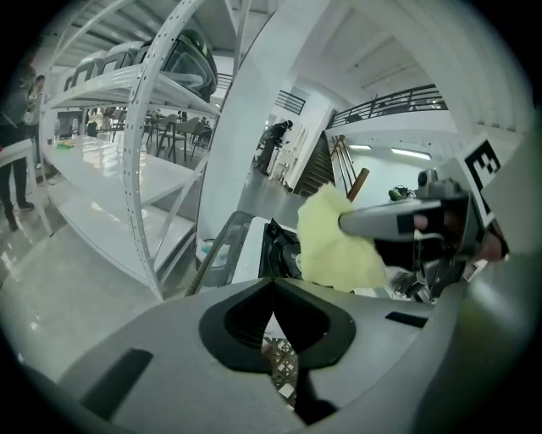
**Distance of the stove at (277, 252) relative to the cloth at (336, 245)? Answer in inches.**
About 5.6 inches.

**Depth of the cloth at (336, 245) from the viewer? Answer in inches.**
The cloth at (336, 245) sits about 5.3 inches away.

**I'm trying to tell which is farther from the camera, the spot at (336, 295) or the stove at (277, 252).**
The more distant is the stove at (277, 252).

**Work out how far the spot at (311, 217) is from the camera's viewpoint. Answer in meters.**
The spot at (311, 217) sits about 0.151 meters away.

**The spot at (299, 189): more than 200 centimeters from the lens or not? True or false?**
true

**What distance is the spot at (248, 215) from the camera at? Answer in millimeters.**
Around 502 millimeters.

